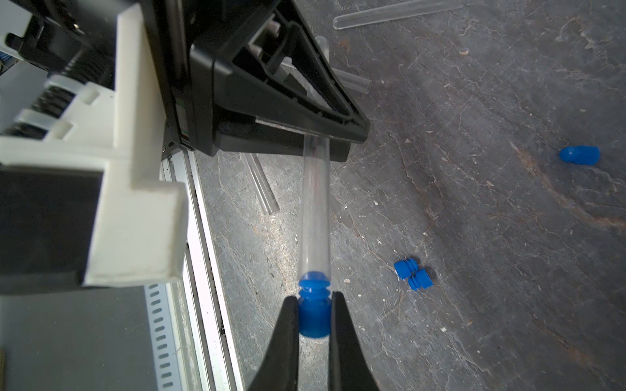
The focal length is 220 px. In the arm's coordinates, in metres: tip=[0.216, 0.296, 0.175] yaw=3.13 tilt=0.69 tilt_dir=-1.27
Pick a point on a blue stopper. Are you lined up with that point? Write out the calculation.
Blue stopper: pixel (314, 317)
Where the gripper would land if it went straight down: (309, 314)
Gap right in the picture ~ 0.004 m
Gap up in the picture ~ 0.002 m
Picture right, in the arm's axes = (cos(yaw), sin(yaw)) = (cos(3.13), sin(3.13)) = (-1.000, 0.012)
Picture up, in the arm's axes = (-sin(yaw), cos(yaw)) = (-0.012, -1.000)
Move = gap right * picture right + gap up * picture up = 0.004 * (-1.000, 0.012) + 0.002 * (-0.012, -1.000) = (-0.004, -0.002) m
Goal = tip + move = (0.216, 0.296) + (-0.004, -0.002) = (0.212, 0.294) m
Length of the move = sqrt((-0.004)**2 + (-0.002)**2) = 0.004 m
Lined up (within 0.02 m)? 0.004 < 0.02, so yes
